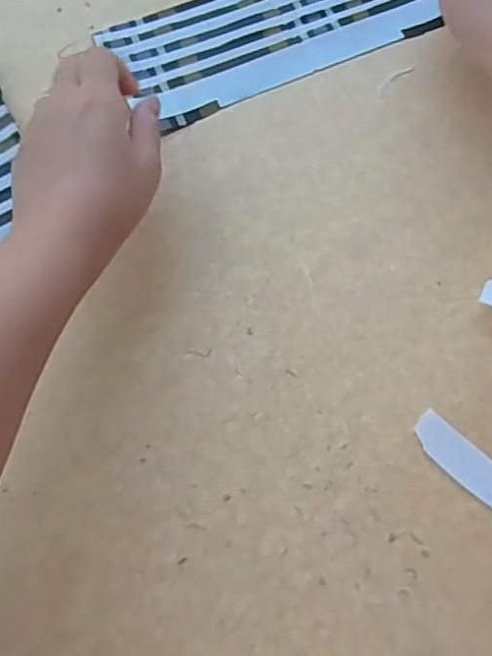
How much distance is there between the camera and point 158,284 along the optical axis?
14.93 inches

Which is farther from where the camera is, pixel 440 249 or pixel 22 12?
pixel 22 12

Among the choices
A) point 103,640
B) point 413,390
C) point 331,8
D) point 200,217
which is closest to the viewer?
point 103,640

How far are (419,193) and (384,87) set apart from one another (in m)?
0.087

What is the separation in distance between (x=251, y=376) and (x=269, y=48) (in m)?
0.235

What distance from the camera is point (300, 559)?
0.333 m

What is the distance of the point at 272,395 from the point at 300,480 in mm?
46

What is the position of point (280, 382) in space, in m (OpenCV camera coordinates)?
(0.020, 0.027, 0.362)

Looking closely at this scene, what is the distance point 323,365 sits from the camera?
363mm

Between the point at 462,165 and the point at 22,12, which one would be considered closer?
the point at 462,165

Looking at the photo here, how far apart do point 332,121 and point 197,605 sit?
29.1 cm

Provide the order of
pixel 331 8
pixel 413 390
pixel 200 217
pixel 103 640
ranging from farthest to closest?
pixel 331 8 → pixel 200 217 → pixel 413 390 → pixel 103 640

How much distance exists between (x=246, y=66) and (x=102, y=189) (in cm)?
18.2

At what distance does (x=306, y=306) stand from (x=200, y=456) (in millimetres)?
100

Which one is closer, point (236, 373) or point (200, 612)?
point (200, 612)

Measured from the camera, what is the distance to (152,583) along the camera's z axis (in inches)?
13.08

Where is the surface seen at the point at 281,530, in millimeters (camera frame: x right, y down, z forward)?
(19, 97, 337)

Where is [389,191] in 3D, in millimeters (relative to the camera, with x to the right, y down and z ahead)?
(93, -88, 398)

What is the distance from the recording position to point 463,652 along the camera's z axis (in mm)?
318

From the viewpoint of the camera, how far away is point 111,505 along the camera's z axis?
345 mm

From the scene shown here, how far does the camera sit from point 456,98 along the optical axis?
1.375 ft

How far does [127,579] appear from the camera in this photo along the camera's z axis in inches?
13.10

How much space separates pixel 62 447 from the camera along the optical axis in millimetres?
355
